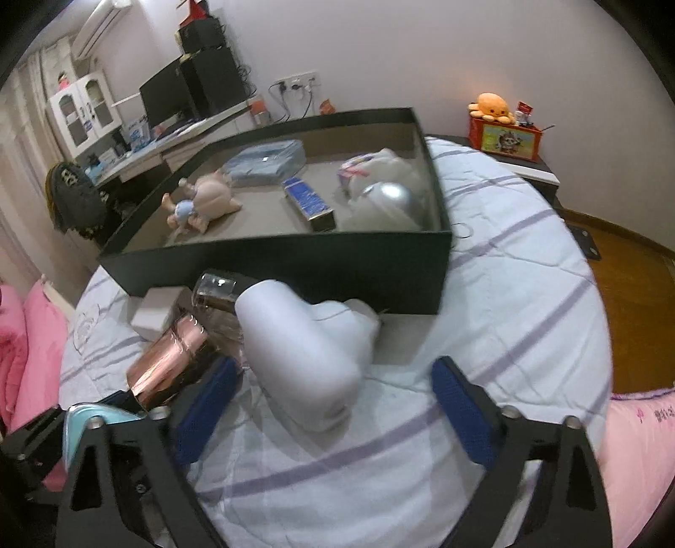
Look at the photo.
Q1. Does point (404, 322) appear deeper in the image than point (190, 189)?
A1. no

Q2. the depth at point (214, 364) in inches?
A2. 4.0 in

Q3. Checking: how far is point (291, 408) from my camera right now in inches?
A3. 3.6 in

